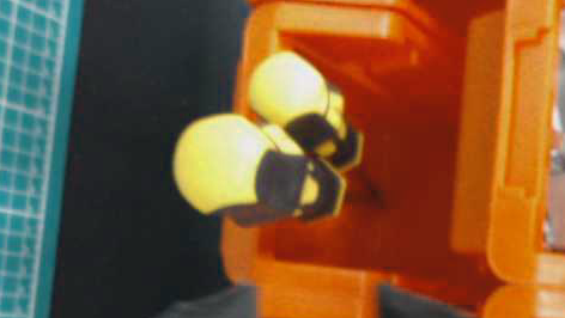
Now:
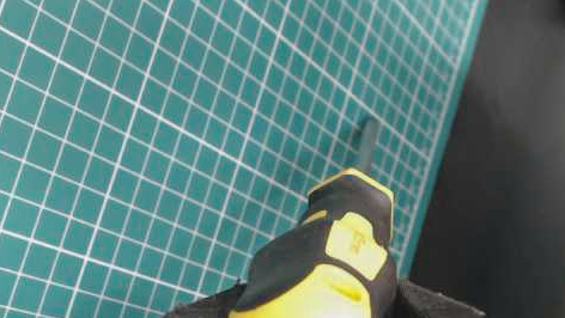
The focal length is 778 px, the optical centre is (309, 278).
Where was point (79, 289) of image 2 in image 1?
out of view
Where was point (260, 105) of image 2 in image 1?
out of view
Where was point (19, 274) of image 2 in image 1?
out of view
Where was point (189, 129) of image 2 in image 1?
out of view
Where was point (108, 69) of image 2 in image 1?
out of view
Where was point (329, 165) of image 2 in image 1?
out of view
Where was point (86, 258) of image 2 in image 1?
out of view
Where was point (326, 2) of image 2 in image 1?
out of view
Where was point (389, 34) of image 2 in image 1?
out of view
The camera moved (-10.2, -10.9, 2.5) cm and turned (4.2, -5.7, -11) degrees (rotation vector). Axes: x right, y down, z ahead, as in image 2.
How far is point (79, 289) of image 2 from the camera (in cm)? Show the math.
Match in image 1: out of view, so can't triangulate
Depth by eye ≈ 25.1 cm
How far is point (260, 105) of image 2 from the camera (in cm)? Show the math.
Match in image 1: out of view, so can't triangulate
Depth by eye ≈ 29.8 cm
